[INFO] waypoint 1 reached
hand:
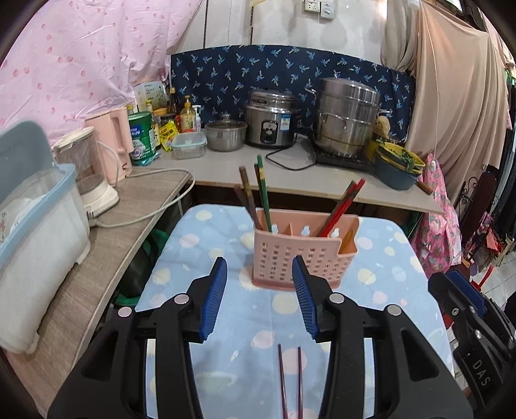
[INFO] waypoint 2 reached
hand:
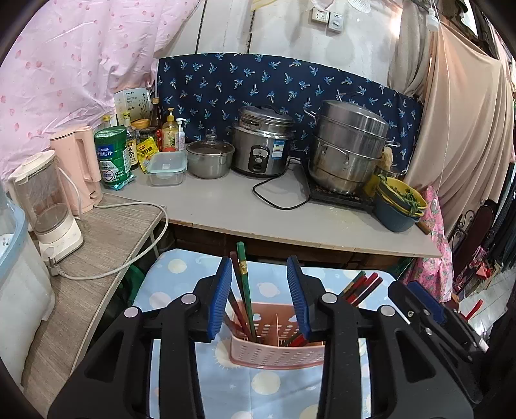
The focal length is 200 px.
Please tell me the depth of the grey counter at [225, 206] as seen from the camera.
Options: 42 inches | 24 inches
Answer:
24 inches
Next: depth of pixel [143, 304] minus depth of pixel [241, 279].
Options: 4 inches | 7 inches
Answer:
4 inches
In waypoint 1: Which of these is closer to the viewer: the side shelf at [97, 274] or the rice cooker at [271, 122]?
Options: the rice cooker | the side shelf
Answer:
the side shelf
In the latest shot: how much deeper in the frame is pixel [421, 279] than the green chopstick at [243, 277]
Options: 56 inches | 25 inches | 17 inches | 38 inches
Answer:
17 inches
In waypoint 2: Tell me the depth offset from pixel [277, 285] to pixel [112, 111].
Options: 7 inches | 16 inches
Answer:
7 inches
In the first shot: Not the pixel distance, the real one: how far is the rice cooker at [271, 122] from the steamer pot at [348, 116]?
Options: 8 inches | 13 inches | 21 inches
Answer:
13 inches
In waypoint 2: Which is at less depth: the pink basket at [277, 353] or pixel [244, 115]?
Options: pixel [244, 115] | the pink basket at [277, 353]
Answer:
the pink basket at [277, 353]
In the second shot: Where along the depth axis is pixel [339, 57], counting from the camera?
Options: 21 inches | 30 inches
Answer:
30 inches
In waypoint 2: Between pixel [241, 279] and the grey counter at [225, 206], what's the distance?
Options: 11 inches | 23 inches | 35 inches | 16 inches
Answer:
16 inches
